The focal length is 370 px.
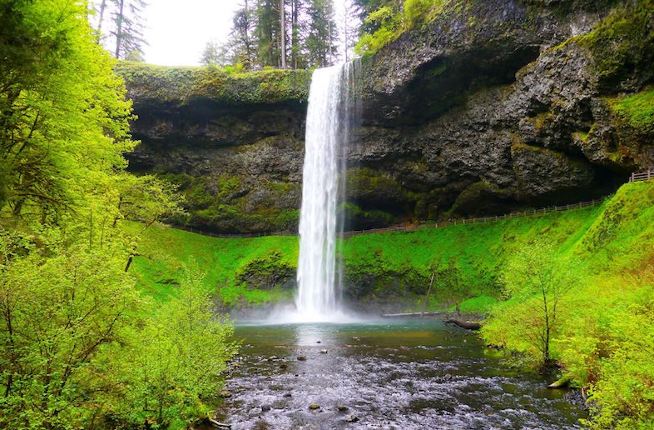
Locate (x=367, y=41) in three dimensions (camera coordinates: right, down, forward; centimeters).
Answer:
(389, -1674, 3611)

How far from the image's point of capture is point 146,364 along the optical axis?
6878 mm

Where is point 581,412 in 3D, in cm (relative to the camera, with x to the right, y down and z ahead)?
(605, 468, 891)

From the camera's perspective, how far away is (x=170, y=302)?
9908mm

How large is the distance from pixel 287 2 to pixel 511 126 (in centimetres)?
3270

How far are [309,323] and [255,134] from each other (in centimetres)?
2382

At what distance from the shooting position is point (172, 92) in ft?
129

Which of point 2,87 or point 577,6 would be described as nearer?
point 2,87

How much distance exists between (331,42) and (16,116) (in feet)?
159

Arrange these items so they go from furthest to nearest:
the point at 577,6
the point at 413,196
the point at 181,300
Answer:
the point at 413,196 > the point at 577,6 > the point at 181,300

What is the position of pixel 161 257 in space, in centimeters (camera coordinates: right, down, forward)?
(-810, 210, 1836)

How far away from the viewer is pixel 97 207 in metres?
9.79

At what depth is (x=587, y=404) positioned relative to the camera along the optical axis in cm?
914

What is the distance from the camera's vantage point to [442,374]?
12.7 metres

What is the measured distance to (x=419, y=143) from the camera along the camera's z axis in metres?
38.6

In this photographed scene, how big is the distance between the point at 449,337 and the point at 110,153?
18.5 m

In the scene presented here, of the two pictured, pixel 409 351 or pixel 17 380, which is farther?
pixel 409 351

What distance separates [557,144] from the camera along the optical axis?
29.7m

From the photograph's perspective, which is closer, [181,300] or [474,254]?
[181,300]

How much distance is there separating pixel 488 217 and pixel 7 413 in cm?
3991

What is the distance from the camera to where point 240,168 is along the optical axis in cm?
4443

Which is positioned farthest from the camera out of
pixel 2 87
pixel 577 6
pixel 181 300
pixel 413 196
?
pixel 413 196

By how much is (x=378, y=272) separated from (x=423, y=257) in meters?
4.73
